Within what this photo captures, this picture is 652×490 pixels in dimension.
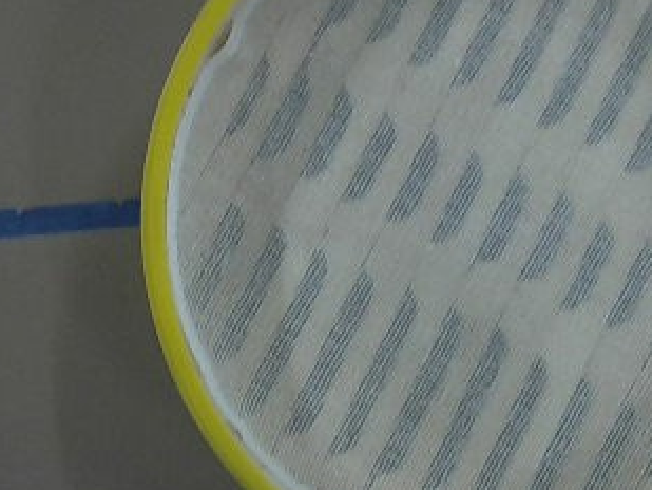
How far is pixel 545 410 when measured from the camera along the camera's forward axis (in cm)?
32.3

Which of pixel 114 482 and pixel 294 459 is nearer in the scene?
pixel 294 459

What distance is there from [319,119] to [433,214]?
0.049 m

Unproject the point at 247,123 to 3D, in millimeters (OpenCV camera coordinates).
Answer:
(-25, -39, 316)

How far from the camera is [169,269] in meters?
0.278

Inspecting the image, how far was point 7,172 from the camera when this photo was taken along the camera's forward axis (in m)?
0.337

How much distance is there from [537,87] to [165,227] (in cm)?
13.3

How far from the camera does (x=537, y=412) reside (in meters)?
0.323

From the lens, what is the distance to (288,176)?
1.042 feet

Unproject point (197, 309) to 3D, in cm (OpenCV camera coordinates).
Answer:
(-4.1, 2.0, 30.9)

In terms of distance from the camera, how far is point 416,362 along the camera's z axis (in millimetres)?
320

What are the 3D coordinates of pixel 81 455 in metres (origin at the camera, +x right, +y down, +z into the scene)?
(-0.084, 0.072, 0.336)

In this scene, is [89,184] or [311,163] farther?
[89,184]

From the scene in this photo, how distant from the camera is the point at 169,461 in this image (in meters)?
0.339

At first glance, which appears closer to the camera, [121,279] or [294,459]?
[294,459]

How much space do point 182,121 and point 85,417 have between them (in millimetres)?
115

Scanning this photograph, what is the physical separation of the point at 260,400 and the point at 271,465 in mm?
24

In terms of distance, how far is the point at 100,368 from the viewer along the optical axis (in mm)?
338

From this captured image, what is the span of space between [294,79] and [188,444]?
0.130 meters

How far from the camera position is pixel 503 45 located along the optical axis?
32.5cm

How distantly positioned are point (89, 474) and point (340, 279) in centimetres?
11.1
